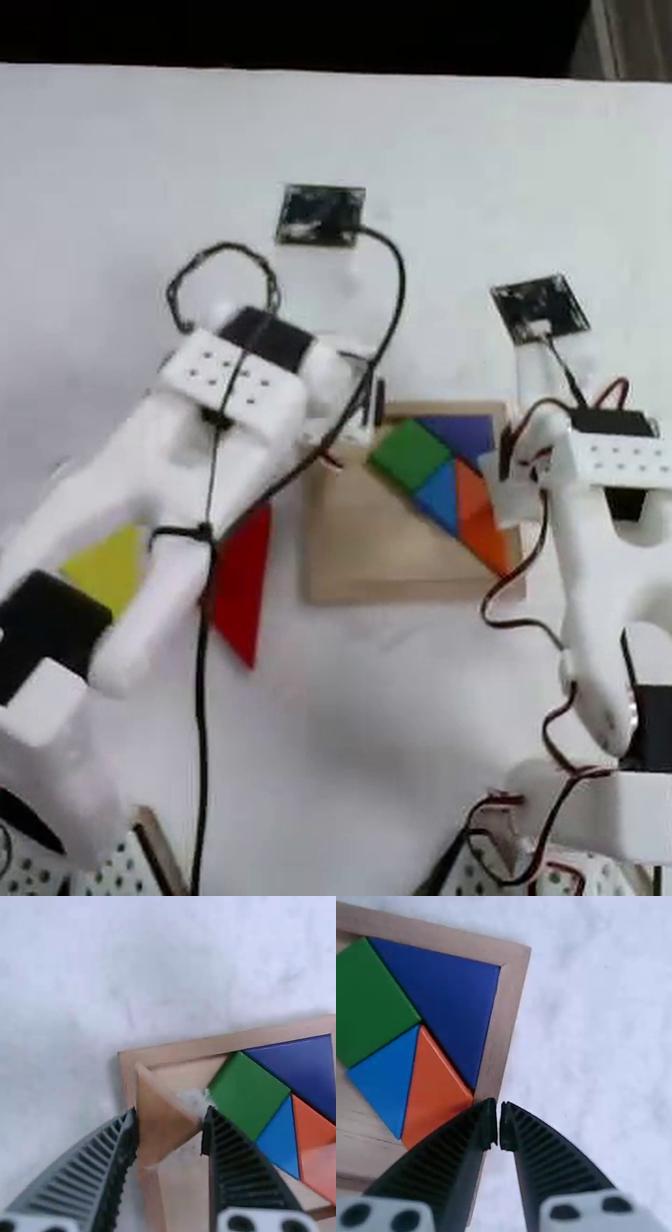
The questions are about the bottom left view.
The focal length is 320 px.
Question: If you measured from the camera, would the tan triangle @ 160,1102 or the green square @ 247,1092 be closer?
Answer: The tan triangle.

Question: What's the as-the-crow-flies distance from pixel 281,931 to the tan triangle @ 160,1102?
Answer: About 11.2 cm.

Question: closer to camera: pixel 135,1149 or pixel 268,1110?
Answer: Pixel 135,1149.

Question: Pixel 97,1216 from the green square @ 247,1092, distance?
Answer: About 10.3 cm.

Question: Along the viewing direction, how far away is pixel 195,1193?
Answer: About 16.9 cm.

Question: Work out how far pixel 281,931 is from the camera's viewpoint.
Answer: About 16.4 cm.

